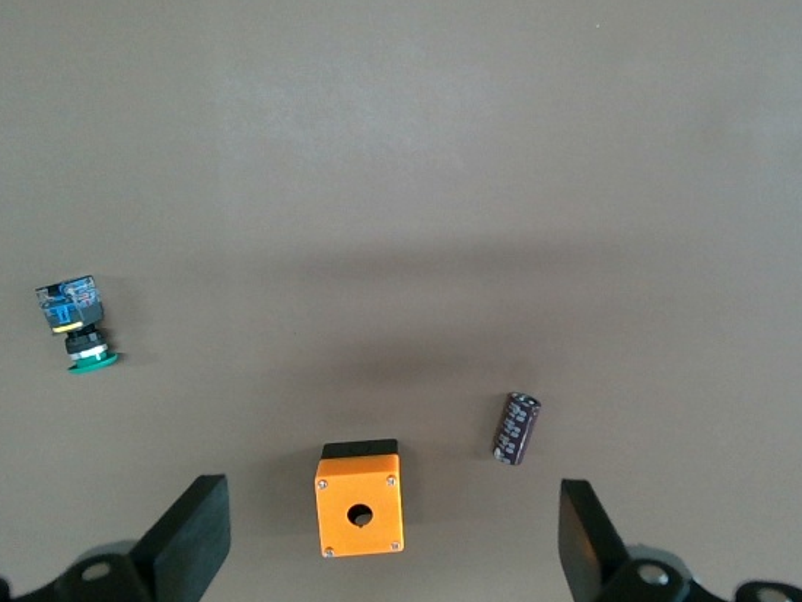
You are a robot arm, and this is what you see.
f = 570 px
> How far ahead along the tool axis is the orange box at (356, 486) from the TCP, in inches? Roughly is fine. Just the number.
12
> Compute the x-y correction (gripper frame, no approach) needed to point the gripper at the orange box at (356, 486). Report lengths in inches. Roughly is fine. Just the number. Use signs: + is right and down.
[-2, 6]
